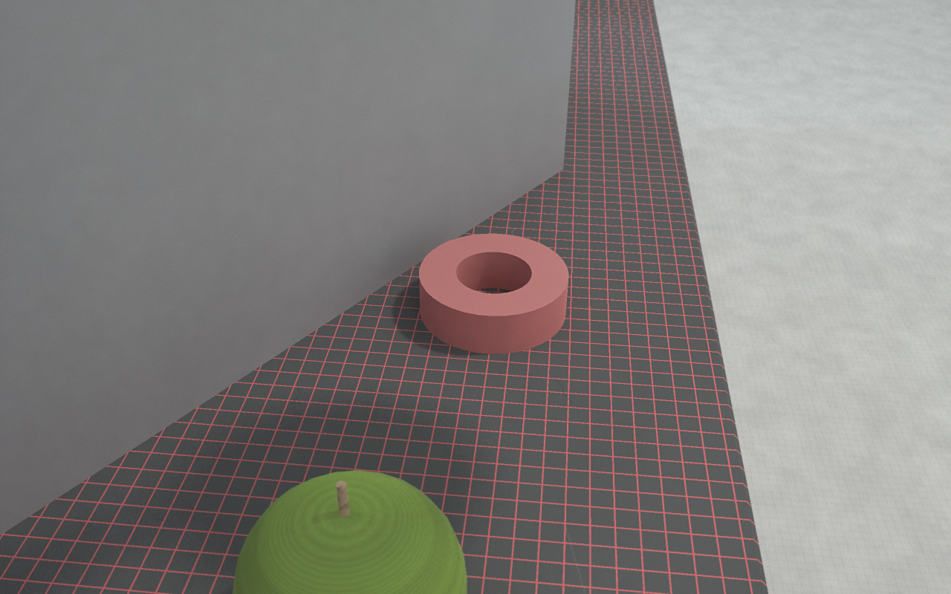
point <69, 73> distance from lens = 25 cm
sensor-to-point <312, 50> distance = 32 cm
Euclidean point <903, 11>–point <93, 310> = 312 cm
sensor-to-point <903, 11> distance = 289 cm
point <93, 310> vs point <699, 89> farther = Point <699, 89>
